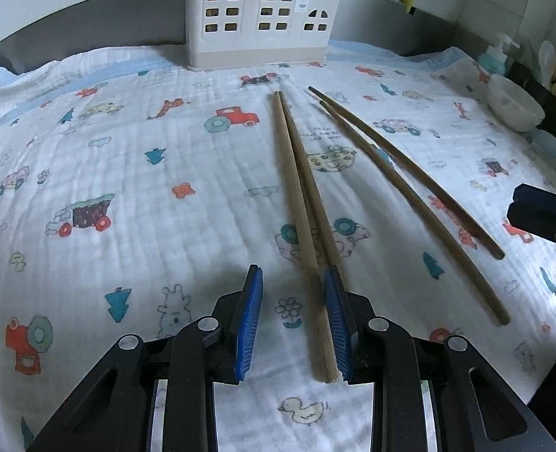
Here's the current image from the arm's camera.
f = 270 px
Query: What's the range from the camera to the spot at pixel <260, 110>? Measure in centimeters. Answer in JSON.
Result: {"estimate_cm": 21.7}
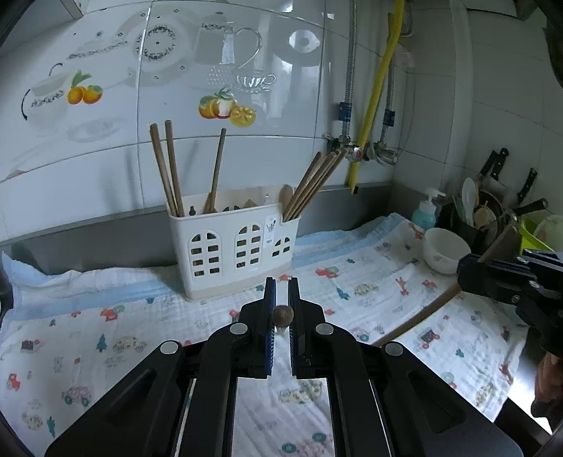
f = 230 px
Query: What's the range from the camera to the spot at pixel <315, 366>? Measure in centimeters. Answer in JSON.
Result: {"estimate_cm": 6.6}
